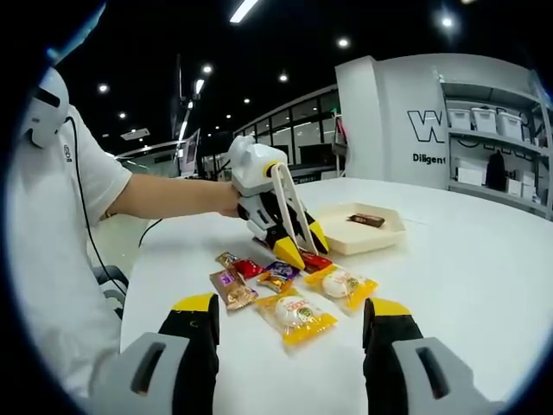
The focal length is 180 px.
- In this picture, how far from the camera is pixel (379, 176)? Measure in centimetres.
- Around 228.1 cm.
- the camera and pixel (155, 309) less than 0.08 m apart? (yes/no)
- No.
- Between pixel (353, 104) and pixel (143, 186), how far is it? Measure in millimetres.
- Around 2836 mm.
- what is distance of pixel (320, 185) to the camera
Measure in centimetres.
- Around 93.3 cm.
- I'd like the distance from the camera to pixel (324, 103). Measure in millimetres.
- Around 3292 mm.
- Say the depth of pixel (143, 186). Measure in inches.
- Around 10.5 in.
